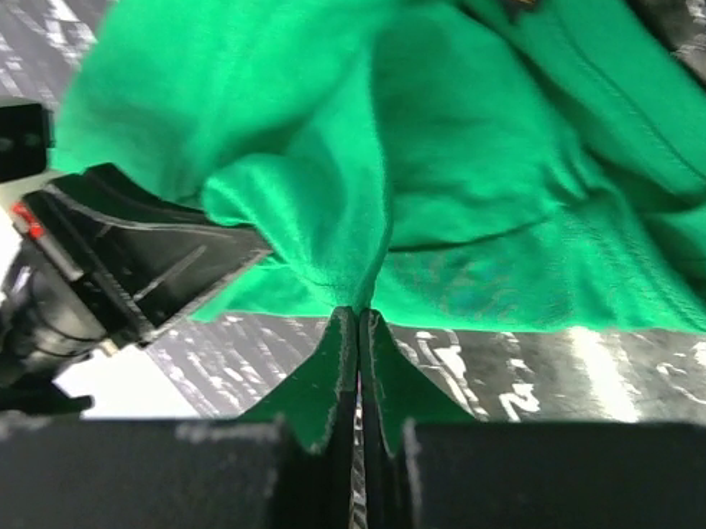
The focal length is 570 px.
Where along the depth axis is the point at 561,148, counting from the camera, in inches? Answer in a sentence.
Along the camera's viewing axis, the point at 561,148 is 6.5 inches out.
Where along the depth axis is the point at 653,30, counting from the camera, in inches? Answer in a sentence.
Along the camera's viewing axis, the point at 653,30 is 5.4 inches out.
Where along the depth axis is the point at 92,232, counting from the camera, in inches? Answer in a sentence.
Along the camera's viewing axis, the point at 92,232 is 11.8 inches out.
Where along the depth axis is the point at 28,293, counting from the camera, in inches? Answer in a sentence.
Along the camera's viewing axis, the point at 28,293 is 12.2 inches out.
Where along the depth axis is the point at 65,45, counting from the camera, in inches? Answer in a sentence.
Along the camera's viewing axis, the point at 65,45 is 14.0 inches out.
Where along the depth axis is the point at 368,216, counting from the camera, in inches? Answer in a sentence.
Along the camera's viewing axis, the point at 368,216 is 8.0 inches out.
